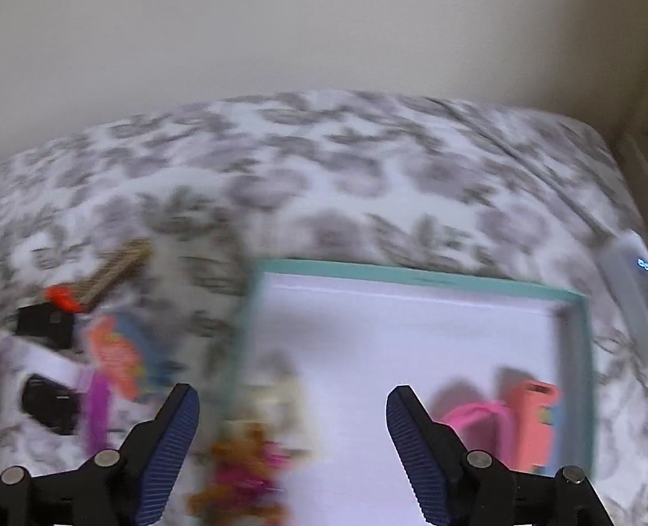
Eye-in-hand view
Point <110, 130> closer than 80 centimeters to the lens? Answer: Yes.
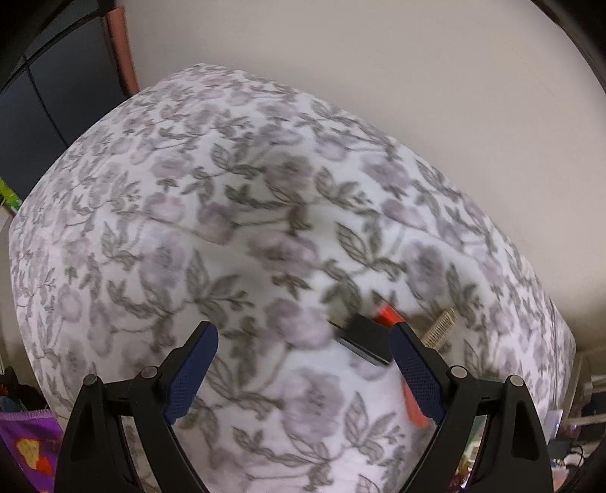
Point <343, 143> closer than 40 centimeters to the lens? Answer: Yes.
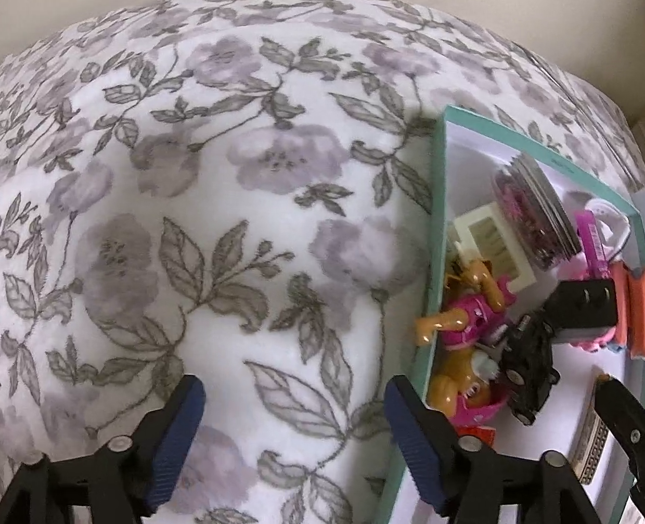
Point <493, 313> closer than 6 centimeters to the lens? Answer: No.
